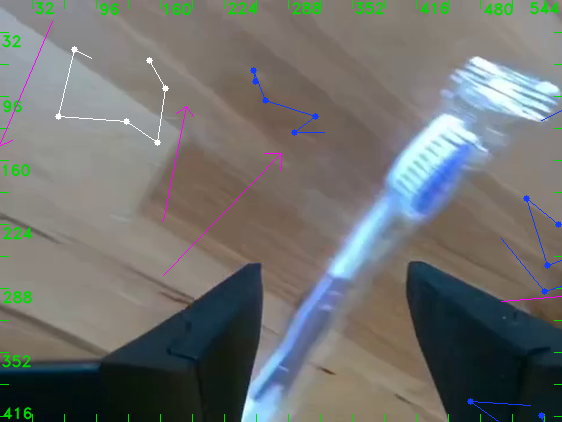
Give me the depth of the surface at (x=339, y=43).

0.116 m

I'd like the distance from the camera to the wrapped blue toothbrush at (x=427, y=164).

0.121 m

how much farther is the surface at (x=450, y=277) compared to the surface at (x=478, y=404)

0.021 m

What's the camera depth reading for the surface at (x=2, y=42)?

0.111 m

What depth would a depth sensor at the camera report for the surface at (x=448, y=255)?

0.145 m

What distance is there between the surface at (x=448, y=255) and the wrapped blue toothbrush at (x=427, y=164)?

0.045 m

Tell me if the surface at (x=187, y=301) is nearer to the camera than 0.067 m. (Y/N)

N

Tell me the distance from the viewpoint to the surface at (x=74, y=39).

0.111 m

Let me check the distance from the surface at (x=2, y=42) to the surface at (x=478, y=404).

0.149 m

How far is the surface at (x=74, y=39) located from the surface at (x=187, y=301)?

0.093 m

